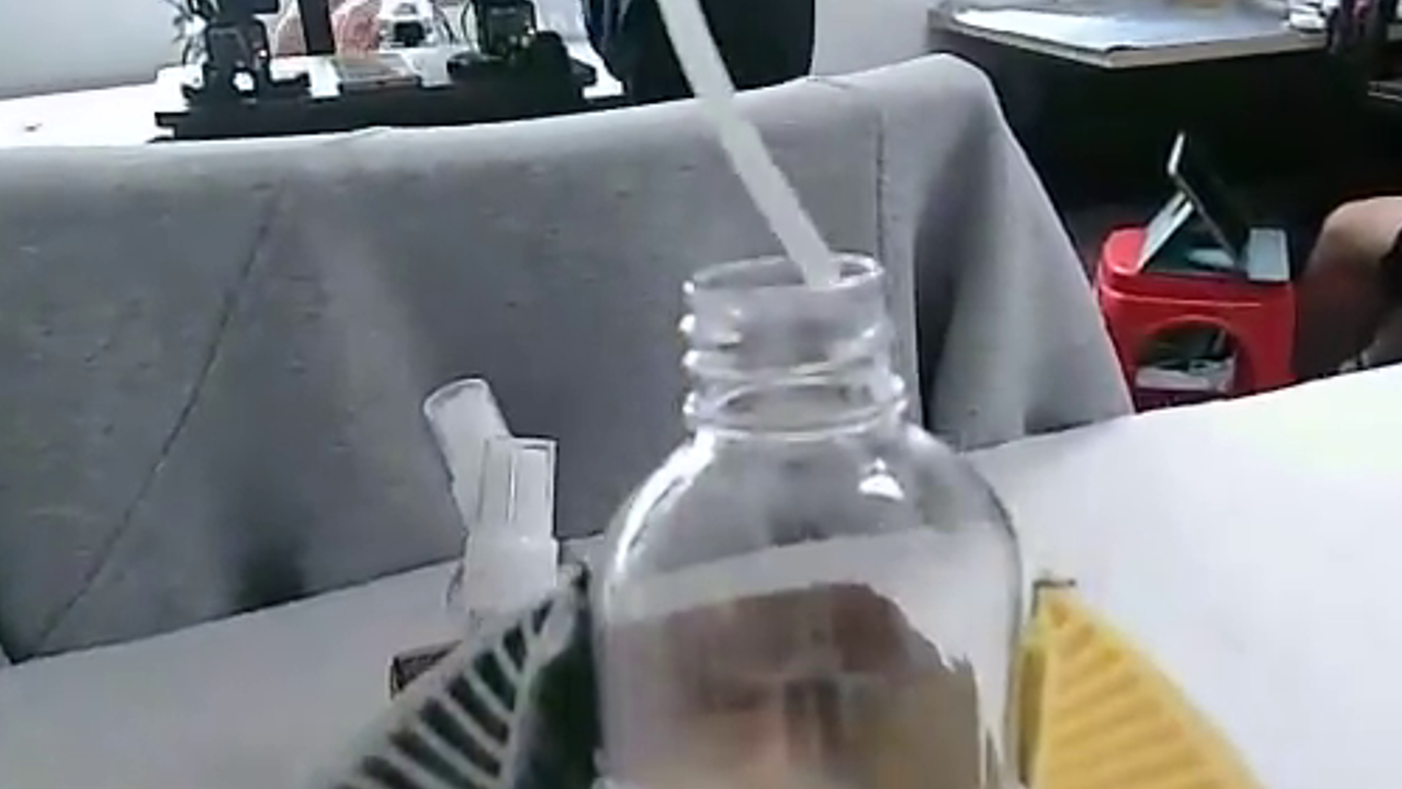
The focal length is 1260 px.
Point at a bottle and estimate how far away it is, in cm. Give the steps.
Location: (810, 577)
Edge pixels: (597, 641), (1015, 641)
Size in pixels = 1015 - 597 = 418 px
Physical size ≈ 3.9 cm
Distance = focal length * physical size / size in pixels = 1260 * 3.9 / 418 = 11.8 cm
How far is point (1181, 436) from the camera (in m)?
0.617
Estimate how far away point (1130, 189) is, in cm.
219.4
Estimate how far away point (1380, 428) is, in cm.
61.5
